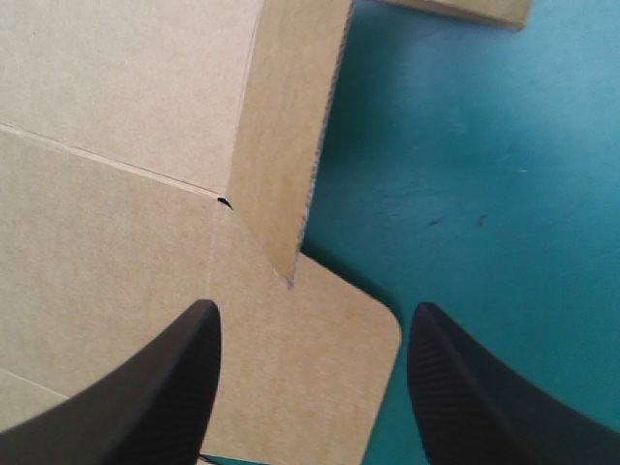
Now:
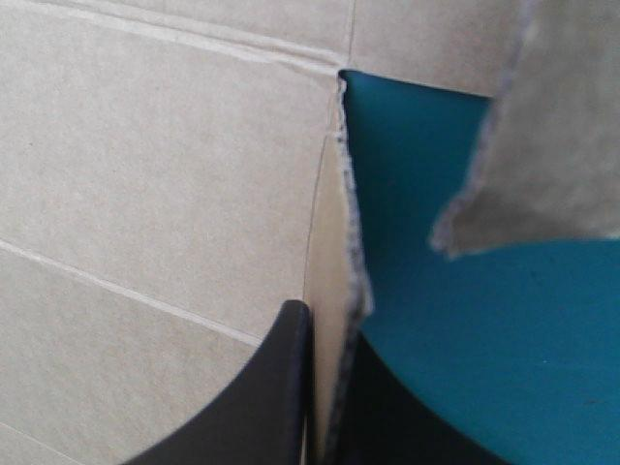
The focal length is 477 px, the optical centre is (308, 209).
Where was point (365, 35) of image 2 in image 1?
out of view
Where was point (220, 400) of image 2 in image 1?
on the gripper
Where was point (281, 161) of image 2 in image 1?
[241, 49]
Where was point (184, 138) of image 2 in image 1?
[170, 33]
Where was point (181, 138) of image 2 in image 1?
[168, 33]
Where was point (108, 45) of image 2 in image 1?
out of view
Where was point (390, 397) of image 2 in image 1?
on the gripper
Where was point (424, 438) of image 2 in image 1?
on the gripper
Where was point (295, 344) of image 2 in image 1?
on the gripper
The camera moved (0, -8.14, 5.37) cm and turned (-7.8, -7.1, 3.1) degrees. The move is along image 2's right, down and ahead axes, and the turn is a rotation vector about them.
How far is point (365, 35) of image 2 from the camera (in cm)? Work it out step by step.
In image 1: out of view, so can't triangulate
Depth by eye ≈ 11.9 cm
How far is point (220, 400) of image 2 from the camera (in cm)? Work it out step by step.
In image 1: it moves with the camera, so can't triangulate
Depth by eye ≈ 7.6 cm
